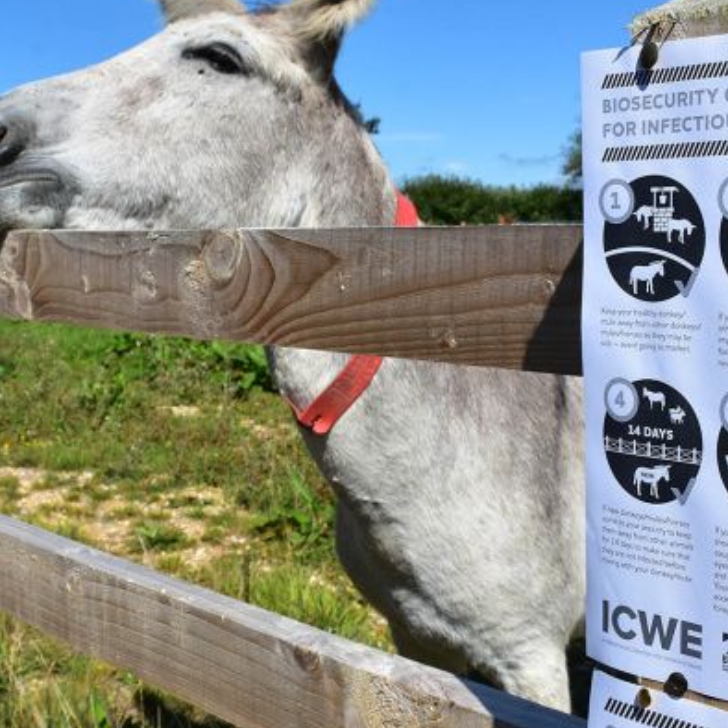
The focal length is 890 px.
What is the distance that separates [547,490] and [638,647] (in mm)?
1562

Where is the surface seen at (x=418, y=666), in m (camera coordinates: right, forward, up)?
(0.08, 1.28, -0.42)

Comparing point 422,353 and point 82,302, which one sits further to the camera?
point 82,302

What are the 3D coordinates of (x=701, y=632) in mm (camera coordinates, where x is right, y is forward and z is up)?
(328, 888, -261)

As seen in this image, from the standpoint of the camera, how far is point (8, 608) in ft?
6.71

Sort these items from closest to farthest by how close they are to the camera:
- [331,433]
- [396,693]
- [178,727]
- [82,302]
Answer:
[396,693]
[82,302]
[331,433]
[178,727]

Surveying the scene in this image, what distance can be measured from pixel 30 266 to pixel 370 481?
98cm

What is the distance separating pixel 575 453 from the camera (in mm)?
2618

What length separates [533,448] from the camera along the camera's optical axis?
8.23 ft

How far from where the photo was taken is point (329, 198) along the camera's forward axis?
249 cm

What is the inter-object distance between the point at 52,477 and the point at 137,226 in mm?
4750

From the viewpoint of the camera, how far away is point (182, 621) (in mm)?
1591

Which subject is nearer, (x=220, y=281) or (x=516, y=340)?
(x=516, y=340)

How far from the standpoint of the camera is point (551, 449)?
2.55 metres

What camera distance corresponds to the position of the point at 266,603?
3958mm

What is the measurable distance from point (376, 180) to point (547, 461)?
94 cm

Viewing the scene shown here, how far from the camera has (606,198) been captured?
0.92m

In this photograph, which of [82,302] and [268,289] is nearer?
[268,289]

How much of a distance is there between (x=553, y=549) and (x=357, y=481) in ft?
1.93

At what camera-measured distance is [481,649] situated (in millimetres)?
2406

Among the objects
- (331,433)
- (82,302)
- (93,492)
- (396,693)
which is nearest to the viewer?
(396,693)

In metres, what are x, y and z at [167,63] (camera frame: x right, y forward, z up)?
(-0.56, 2.48, 0.85)

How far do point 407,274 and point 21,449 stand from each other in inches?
262
